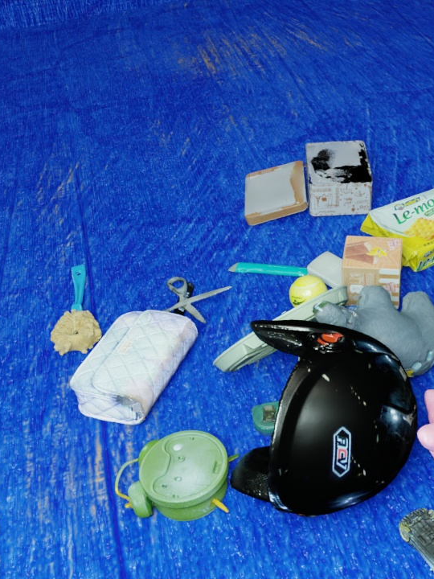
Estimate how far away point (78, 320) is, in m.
1.28
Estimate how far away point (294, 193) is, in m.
1.48
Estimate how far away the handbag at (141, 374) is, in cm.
114.3
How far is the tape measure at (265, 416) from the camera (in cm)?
106.8
